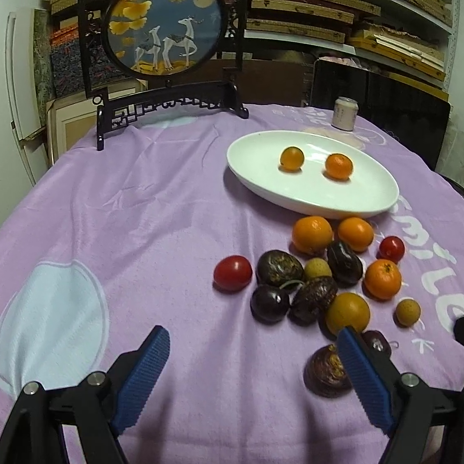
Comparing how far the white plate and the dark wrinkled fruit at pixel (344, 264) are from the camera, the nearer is the dark wrinkled fruit.
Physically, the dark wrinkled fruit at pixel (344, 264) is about 4.3 centimeters in length.
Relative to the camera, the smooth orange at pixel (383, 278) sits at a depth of 20.6 centimeters.
